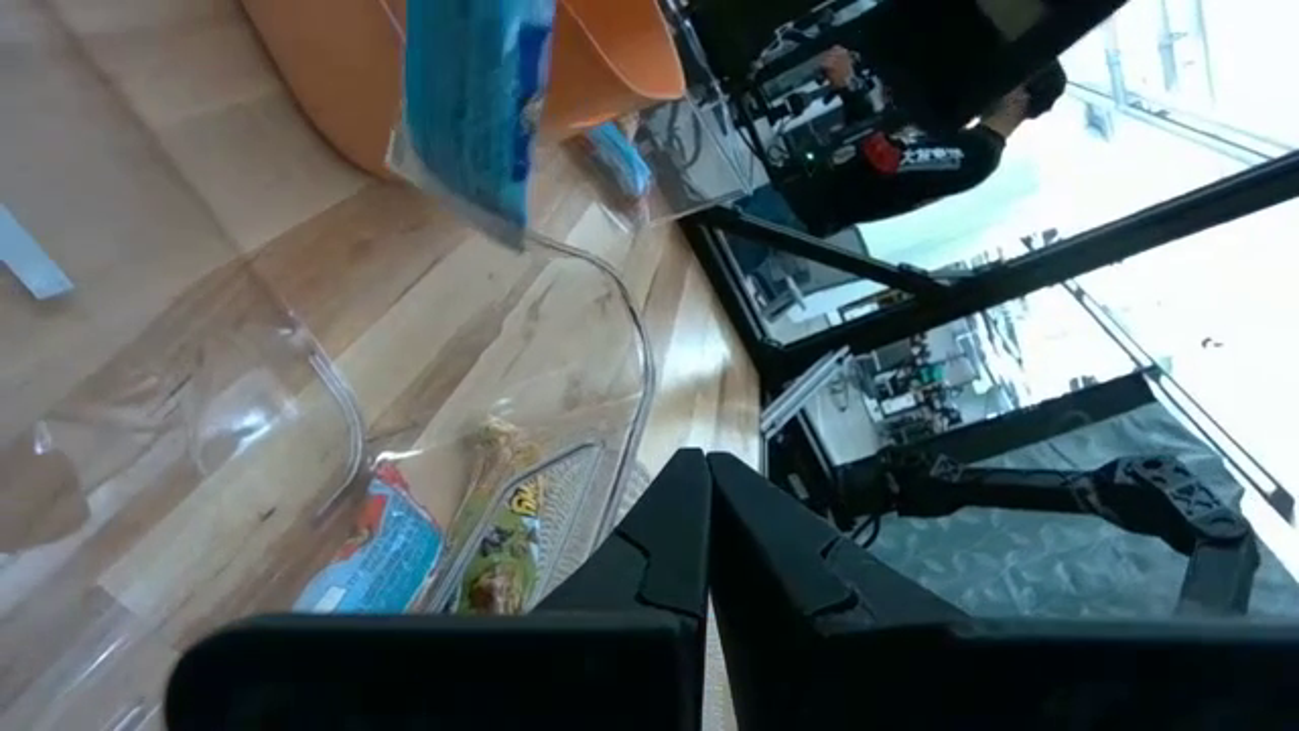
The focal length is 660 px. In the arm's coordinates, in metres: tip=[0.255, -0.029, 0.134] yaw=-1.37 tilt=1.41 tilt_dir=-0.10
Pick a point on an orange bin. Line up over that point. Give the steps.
Orange bin: pixel (331, 39)
Where the gripper would land: (200, 671)
Gap right in the image ≈ -0.086 m (as if seen from straight overhead; perspective puts the point's pixel right of the landing spot)
Gap up in the image ≈ 0.179 m
Image right, in the arm's axes = (cos(yaw), sin(yaw)) = (cos(-1.37), sin(-1.37)) = (0.199, -0.980)
Image up, in the arm's axes = (-sin(yaw), cos(yaw)) = (0.980, 0.199)
Move = gap right * image right + gap up * image up = -0.086 * (0.199, -0.980) + 0.179 * (0.980, 0.199) = (0.158, 0.120) m
Target = tip + move = (0.255, -0.029) + (0.158, 0.120) = (0.413, 0.091) m
Distance to move = sqrt(0.158^2 + 0.120^2) = 0.198 m
Already lined up (within 0.02 m)? 0.198 >= 0.02, so no
